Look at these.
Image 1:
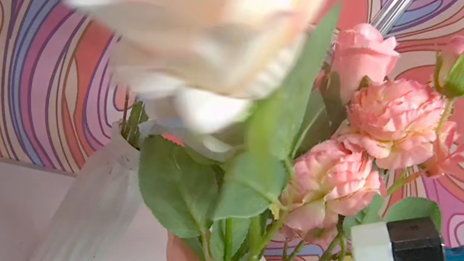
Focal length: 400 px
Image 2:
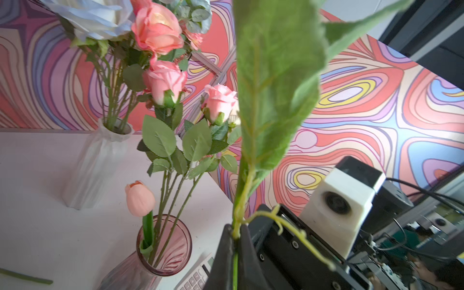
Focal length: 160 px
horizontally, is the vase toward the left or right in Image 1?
left
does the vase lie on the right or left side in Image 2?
left
